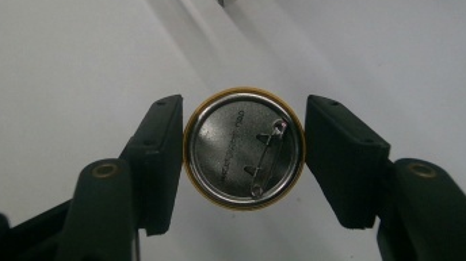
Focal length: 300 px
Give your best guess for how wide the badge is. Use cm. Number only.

3.5

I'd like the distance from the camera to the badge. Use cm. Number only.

8.6

